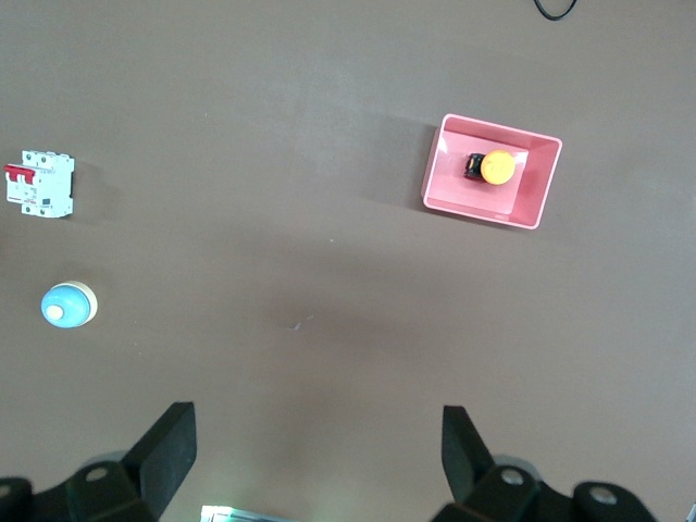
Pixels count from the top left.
<question>Across, is the yellow button bigger than 20 mm? Return a boolean.</question>
<answer>true</answer>
<question>The pink box is how far from the camera, in mm? Digits only.</question>
<answer>572</answer>
